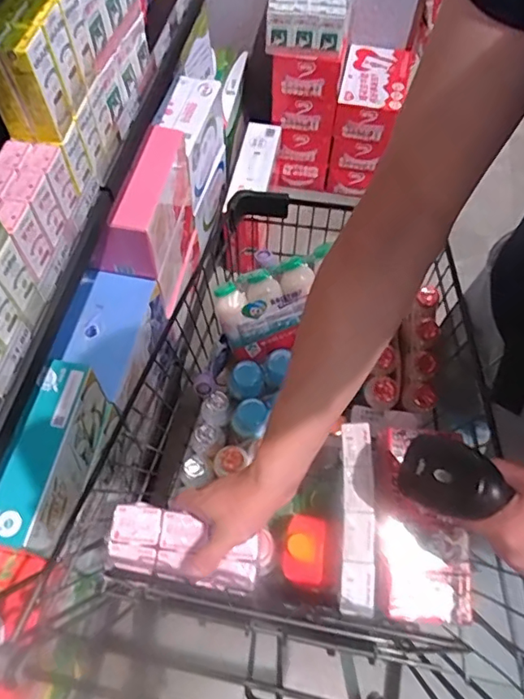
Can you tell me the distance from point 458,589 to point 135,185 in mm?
832

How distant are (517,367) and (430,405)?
0.546 ft

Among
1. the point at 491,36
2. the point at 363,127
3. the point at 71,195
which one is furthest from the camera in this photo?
the point at 363,127

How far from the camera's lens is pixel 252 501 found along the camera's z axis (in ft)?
1.497

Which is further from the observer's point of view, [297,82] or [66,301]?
[297,82]

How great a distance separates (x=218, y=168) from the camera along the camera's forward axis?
56.97 inches

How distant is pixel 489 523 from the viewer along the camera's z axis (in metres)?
0.433

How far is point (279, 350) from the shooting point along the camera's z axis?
802 mm

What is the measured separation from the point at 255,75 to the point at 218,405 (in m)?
1.217

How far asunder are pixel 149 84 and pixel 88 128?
25.2cm

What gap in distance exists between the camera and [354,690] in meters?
1.084

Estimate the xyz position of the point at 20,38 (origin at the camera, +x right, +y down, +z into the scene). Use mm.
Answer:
(-270, -347, 576)

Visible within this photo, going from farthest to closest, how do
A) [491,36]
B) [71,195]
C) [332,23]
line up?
[332,23], [71,195], [491,36]

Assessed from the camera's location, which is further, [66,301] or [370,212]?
[66,301]

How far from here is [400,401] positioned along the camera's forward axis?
712 mm

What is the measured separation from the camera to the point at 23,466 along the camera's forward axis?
71.6cm

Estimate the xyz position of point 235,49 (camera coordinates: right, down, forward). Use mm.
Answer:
(-84, -919, 1610)

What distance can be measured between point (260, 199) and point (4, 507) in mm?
560

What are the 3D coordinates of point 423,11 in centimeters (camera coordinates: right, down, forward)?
(45.4, -95.2, 150.0)

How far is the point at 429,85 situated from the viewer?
31.2 centimetres

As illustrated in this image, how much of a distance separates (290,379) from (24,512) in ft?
1.520

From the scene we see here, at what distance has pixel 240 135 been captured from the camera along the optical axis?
158.0 centimetres

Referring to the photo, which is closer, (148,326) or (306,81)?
(148,326)
